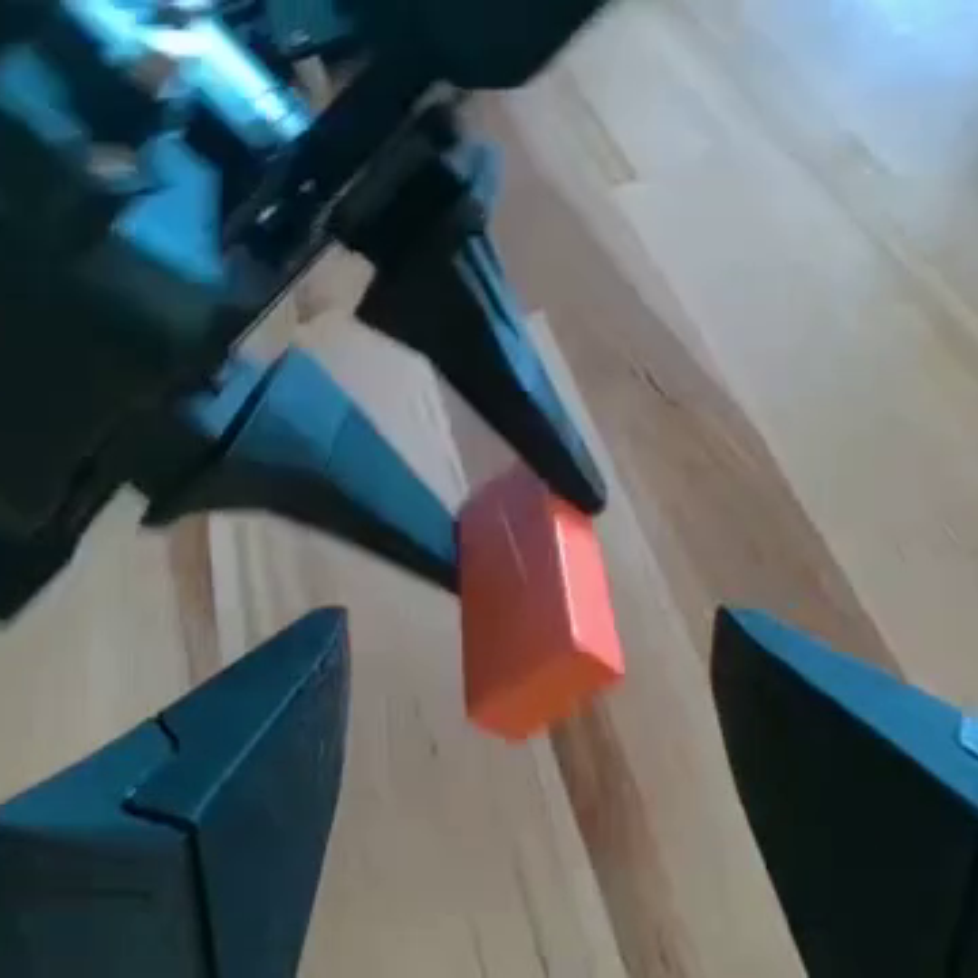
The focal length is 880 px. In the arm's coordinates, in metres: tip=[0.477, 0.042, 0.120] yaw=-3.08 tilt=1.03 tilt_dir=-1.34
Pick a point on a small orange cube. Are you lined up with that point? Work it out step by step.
Small orange cube: at (533, 582)
Going straight down, the gripper lands at: (649, 882)
Gap right in the picture ≈ -0.006 m
Gap up in the picture ≈ 0.028 m
Picture right, in the arm's axes = (cos(yaw), sin(yaw)) = (cos(-3.08), sin(-3.08)) = (-0.998, -0.062)
Picture up, in the arm's axes = (-sin(yaw), cos(yaw)) = (0.062, -0.998)
Move = gap right · picture right + gap up · picture up = -0.006 · (-0.998, -0.062) + 0.028 · (0.062, -0.998) = (0.008, -0.028) m
New position = tip + move = (0.477, 0.042) + (0.008, -0.028) = (0.485, 0.014) m
Length of the move = √(0.008² + (-0.028)²) = 0.029 m
Lined up (within 0.02 m)? 0.029 ≥ 0.02, so no
